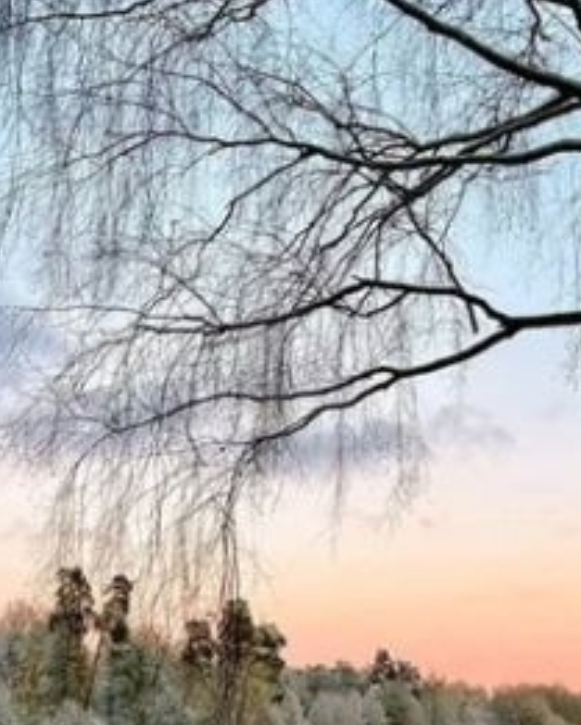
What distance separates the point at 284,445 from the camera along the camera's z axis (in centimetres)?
516

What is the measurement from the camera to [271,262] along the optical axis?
5.37 m

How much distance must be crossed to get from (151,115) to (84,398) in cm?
107

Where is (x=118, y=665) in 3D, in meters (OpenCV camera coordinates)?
(-0.53, 0.95, 4.21)

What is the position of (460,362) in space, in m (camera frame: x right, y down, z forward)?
(0.68, 0.00, 5.29)

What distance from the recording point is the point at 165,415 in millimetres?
4911

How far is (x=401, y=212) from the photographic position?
566 cm

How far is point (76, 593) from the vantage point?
501 centimetres

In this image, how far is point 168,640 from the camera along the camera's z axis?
4.51 meters

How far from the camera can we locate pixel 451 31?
5.05m

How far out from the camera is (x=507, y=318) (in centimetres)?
523

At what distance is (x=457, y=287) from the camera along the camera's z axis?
5.31 metres

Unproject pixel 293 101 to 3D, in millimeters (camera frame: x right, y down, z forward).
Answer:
(19, -1038, 5373)
